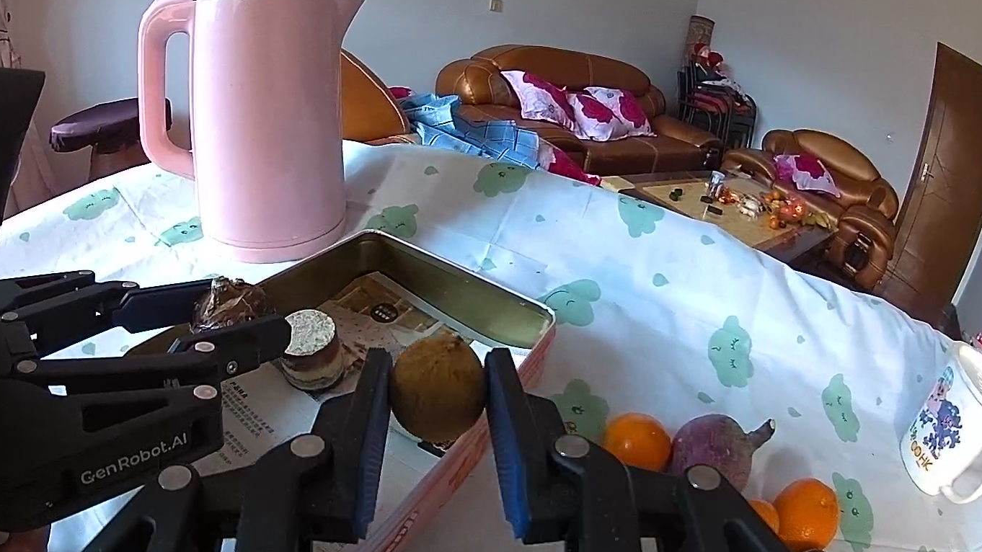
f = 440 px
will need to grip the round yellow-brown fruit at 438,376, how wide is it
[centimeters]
2.6 cm

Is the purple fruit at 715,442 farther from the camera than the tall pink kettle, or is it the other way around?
the tall pink kettle

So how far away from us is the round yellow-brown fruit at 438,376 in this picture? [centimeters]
10.5 cm

